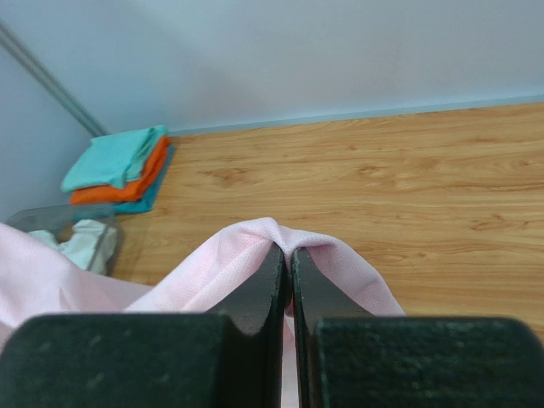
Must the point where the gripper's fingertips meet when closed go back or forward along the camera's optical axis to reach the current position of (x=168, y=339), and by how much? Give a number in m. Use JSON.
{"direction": "back", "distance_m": 0.117}

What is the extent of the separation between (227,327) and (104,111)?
1.105m

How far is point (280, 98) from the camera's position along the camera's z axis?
844mm

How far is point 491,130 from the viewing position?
2.234ft

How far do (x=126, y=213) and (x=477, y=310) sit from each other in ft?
2.427

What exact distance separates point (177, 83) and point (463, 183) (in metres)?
0.663

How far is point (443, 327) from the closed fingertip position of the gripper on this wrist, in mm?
118

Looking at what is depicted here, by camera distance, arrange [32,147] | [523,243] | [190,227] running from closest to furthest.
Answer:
[523,243], [190,227], [32,147]

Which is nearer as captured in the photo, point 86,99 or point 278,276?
point 278,276

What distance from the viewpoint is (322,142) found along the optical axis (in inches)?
31.49

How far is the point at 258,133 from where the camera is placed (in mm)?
881

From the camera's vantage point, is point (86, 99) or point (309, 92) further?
point (86, 99)

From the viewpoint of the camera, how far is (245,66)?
79.0cm

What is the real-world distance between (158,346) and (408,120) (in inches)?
31.86

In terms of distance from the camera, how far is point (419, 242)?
60.3 centimetres

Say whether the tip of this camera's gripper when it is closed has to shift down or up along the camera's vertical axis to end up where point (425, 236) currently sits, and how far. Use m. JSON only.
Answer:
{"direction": "down", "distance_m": 0.038}

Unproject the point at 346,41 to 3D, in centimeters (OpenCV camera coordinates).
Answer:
(14.4, -31.2, 69.0)

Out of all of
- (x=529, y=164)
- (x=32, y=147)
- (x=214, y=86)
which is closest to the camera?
(x=529, y=164)

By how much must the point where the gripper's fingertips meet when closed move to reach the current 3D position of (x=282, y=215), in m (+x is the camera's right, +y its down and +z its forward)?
(0.014, 0.005, 0.575)

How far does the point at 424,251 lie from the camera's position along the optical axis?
592 millimetres

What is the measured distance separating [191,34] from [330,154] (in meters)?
0.377

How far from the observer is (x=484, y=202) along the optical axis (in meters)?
0.606

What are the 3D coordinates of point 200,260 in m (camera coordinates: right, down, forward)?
(-0.031, 0.025, 0.164)

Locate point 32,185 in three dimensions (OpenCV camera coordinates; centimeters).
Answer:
(-57.6, -4.4, 90.6)

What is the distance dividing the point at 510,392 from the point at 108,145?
0.976 m

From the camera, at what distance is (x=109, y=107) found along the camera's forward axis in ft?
3.265

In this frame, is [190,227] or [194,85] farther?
[194,85]
